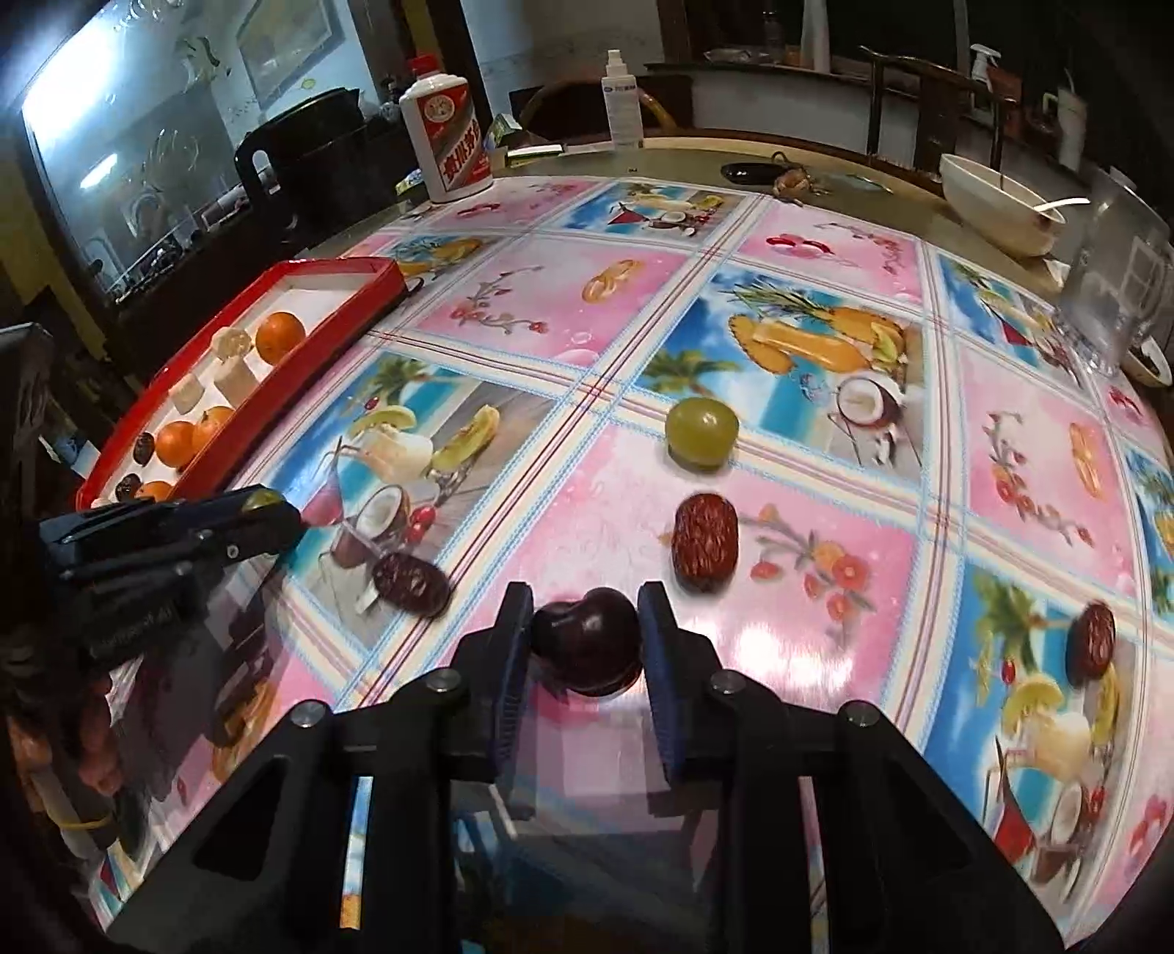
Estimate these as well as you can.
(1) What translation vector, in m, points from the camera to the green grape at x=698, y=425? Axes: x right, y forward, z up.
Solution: (0.039, 0.146, 0.019)
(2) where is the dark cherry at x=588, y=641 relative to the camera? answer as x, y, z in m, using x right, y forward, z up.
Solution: (0.002, 0.106, -0.038)
